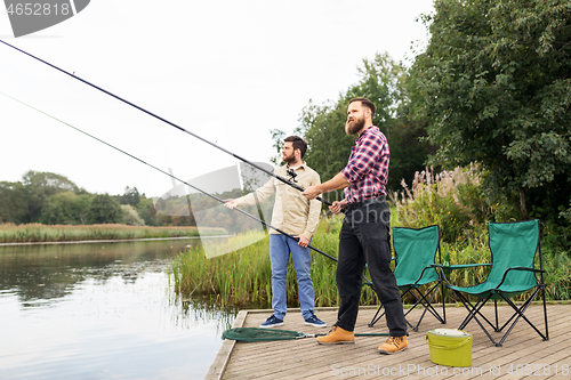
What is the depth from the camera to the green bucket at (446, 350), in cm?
251.2
